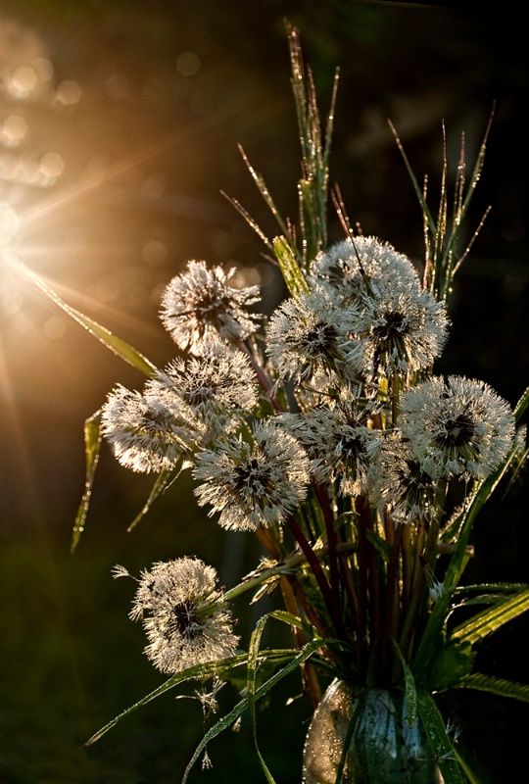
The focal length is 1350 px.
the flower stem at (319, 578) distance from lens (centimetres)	49.6
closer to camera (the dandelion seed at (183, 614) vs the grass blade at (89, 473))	dandelion seed
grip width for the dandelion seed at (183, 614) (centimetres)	3.8
